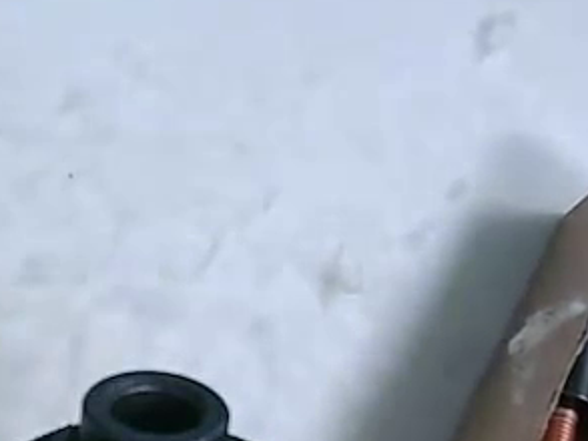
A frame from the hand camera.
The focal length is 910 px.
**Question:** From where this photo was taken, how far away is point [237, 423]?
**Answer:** 8.8 inches

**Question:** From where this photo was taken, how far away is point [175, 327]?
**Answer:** 9.2 inches

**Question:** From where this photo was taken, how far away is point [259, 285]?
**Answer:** 9.8 inches

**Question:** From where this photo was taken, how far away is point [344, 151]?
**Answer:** 11.4 inches

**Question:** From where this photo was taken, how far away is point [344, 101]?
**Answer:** 11.8 inches

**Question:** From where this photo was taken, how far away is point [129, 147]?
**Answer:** 10.2 inches

